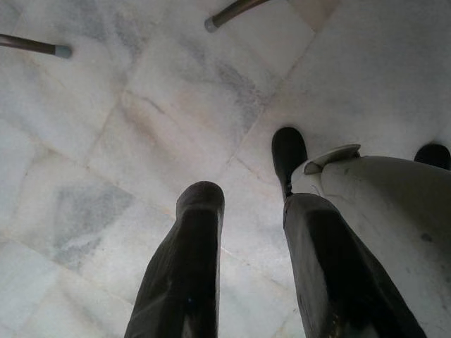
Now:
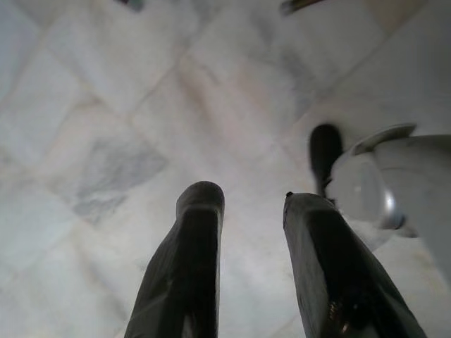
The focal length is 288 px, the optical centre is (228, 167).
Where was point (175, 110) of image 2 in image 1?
[128, 145]
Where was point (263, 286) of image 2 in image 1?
[251, 297]
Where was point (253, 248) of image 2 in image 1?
[232, 262]
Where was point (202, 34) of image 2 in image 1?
[136, 66]
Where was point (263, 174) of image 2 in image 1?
[226, 190]
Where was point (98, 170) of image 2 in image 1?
[68, 218]
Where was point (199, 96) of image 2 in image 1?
[147, 128]
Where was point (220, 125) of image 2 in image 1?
[174, 152]
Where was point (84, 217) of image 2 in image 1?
[65, 265]
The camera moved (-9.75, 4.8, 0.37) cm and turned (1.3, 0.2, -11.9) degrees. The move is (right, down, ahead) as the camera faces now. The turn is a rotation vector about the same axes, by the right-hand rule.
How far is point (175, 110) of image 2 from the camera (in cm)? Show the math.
Match in image 1: (128, 145)
Lens distortion: small
With the camera's turn undone = (128, 145) rotated by (-1.3, -0.2, 11.9) degrees = (133, 131)
Parallax in x = 133 − 175 = -42 px
Pixels from centre = 133 − 228 = -95 px
Depth = (focal length × move right − pixels from centre × move ahead) ÷ parallax = (288 × (-9.75) − (-95) × 0.37) ÷ (-42) = (-2808 − (-35.15)) ÷ (-42) = -2772.85 ÷ (-42) = 66.0 cm
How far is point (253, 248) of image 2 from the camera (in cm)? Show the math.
Match in image 1: (232, 262)
Lens distortion: small
With the camera's turn undone = (232, 262) rotated by (-1.3, -0.2, 11.9) degrees = (211, 268)
Parallax in x = 211 − 253 = -42 px
Pixels from centre = 211 − 228 = -17 px
Depth = (focal length × move right − pixels from centre × move ahead) ÷ parallax = (288 × (-9.75) − (-17) × 0.37) ÷ (-42) = (-2808 − (-6.29)) ÷ (-42) = -2801.71 ÷ (-42) = 66.7 cm
